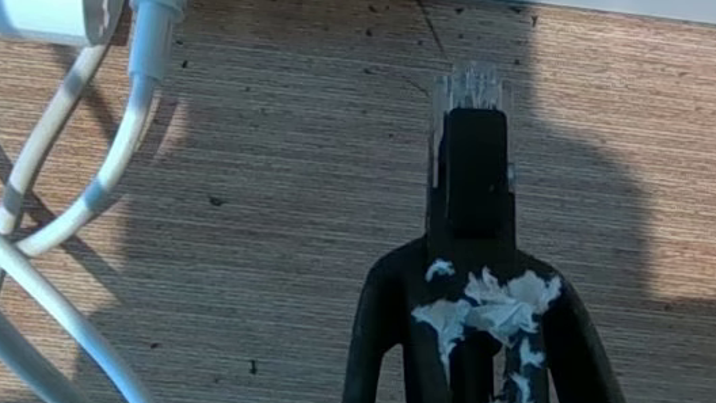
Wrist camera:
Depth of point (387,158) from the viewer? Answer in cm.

15.5 cm, roughly.

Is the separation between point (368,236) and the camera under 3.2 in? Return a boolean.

False

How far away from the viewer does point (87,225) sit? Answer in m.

Estimated at 0.152 m.

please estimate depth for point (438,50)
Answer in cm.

The camera is 16.1 cm from point (438,50).

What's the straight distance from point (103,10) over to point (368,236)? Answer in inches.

Somewhere around 2.2 in.

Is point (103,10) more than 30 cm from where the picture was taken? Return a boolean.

False

